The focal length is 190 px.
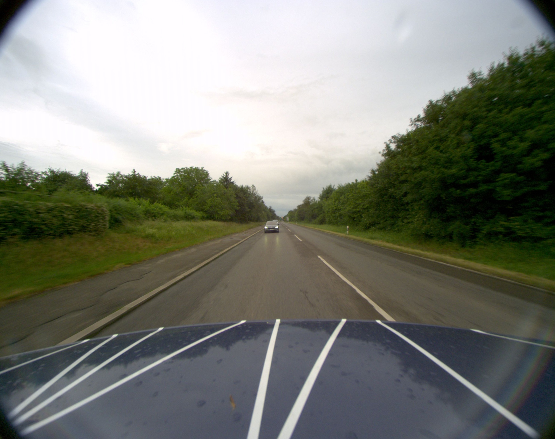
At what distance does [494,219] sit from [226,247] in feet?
44.8

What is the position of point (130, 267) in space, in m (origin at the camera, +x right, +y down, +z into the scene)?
(-4.91, 1.50, 6.45)

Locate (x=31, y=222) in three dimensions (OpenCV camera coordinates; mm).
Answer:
(-8551, 37, 6742)

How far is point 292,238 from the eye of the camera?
16.9 m

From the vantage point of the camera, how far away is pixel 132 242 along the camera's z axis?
10.9m

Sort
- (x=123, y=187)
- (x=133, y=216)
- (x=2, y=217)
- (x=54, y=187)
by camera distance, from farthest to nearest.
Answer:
(x=54, y=187) → (x=123, y=187) → (x=133, y=216) → (x=2, y=217)

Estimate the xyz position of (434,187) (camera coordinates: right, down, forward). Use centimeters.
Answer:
(769, -170, 960)

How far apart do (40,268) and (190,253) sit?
459cm

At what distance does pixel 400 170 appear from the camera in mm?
11555

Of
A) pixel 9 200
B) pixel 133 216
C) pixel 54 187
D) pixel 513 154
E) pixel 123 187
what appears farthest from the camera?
pixel 54 187

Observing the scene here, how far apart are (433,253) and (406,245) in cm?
257

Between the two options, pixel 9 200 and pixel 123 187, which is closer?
pixel 9 200

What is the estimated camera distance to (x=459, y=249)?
410 inches

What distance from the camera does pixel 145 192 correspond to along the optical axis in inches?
1050

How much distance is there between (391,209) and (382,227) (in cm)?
187

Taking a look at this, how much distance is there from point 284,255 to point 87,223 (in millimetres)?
9223

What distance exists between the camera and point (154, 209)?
17.0m

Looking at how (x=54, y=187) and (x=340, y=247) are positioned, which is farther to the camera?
(x=54, y=187)

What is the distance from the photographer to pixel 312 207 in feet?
197

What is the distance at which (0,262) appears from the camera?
18.1 ft

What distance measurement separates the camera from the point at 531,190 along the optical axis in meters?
7.84

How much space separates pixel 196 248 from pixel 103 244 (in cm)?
406

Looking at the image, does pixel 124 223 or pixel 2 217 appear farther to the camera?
pixel 124 223
